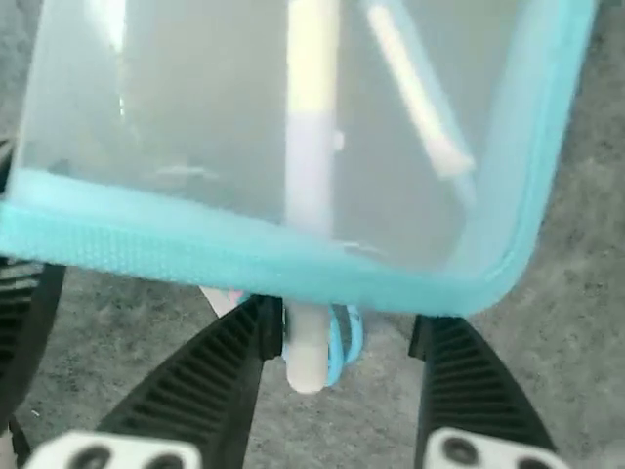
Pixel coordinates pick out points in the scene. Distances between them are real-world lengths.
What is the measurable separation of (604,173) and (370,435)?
0.17 m

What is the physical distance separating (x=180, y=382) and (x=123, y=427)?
0.01 meters

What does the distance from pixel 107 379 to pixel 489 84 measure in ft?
0.72

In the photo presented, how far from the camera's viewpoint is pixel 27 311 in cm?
10.7

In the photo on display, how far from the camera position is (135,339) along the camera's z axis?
0.21 meters

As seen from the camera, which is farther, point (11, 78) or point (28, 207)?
point (11, 78)

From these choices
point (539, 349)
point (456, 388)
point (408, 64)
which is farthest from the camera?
point (539, 349)

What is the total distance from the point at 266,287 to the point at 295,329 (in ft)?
0.08

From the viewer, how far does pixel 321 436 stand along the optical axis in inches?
9.09

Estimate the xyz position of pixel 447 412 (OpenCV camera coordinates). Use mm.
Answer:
(24, 34, 85)

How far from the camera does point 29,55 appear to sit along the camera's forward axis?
0.17m

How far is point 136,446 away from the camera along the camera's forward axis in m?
0.07

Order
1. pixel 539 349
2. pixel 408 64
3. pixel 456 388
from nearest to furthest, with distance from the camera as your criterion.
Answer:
pixel 456 388 < pixel 408 64 < pixel 539 349

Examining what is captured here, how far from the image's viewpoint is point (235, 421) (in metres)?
0.09

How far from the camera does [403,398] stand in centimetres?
22.1

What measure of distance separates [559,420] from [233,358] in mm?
199

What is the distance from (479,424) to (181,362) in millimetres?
62

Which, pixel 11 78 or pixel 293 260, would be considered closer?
pixel 293 260

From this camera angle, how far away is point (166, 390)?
87mm

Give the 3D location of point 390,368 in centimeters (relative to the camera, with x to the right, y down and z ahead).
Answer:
(3.3, 6.5, 21.5)

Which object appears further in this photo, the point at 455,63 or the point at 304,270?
the point at 455,63

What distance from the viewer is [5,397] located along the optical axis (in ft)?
0.34

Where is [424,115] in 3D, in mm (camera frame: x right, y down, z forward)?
(38, -44, 164)
